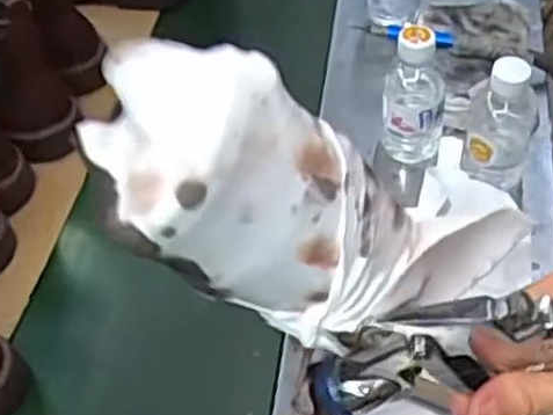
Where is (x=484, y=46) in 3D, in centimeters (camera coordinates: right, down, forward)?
(21.8, -16.9, 86.2)

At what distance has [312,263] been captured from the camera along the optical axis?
1.080ft

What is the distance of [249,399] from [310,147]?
403 millimetres

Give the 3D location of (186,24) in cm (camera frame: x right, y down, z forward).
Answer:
(-11.3, -23.0, 107.2)

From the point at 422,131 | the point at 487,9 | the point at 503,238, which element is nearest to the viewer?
the point at 503,238

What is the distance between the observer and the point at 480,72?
2.746 ft

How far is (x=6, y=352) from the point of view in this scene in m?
0.703

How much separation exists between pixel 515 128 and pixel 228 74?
19.95 inches

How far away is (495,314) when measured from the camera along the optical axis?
1.025 feet

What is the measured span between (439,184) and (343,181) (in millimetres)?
395

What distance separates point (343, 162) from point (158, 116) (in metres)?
0.077

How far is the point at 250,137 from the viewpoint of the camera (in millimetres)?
304

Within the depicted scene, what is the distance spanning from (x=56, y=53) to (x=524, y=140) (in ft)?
1.565

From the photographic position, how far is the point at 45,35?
2.796 feet

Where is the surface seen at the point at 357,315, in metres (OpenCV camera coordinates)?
(0.034, 0.046, 0.351)

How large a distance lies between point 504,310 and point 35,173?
0.664m

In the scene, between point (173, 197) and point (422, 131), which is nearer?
point (173, 197)

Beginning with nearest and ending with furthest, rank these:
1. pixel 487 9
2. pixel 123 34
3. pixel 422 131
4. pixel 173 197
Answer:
pixel 173 197, pixel 422 131, pixel 487 9, pixel 123 34

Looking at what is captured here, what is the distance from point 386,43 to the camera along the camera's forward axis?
2.947 ft

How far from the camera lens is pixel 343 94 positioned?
2.857 feet

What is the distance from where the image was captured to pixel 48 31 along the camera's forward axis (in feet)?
2.823

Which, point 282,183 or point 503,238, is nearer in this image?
point 282,183
